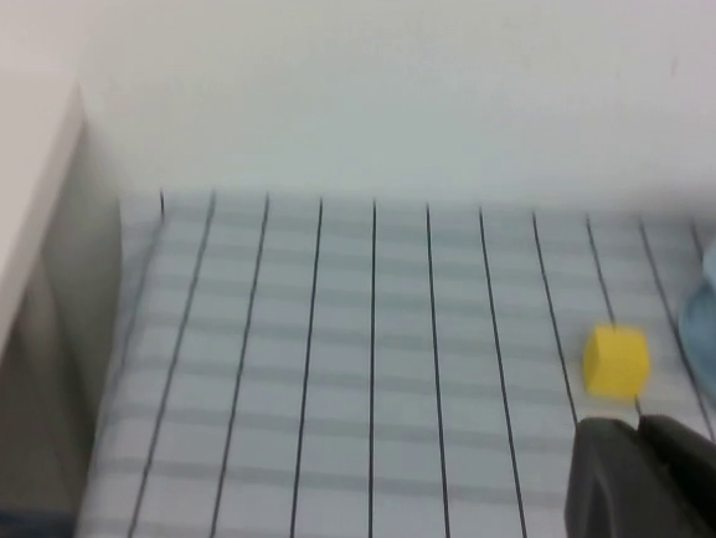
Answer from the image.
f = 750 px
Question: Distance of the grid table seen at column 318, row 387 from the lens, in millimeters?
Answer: I'd say 583 millimeters.

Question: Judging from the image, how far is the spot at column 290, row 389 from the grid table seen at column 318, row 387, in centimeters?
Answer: About 2.1 centimeters.

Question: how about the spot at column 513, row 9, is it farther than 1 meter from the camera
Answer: No

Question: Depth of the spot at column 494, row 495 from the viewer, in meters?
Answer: About 0.528 meters.

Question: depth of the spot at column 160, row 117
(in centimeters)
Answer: It's roughly 68.6 centimeters from the lens.

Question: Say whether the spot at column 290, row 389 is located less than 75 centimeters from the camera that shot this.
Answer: Yes

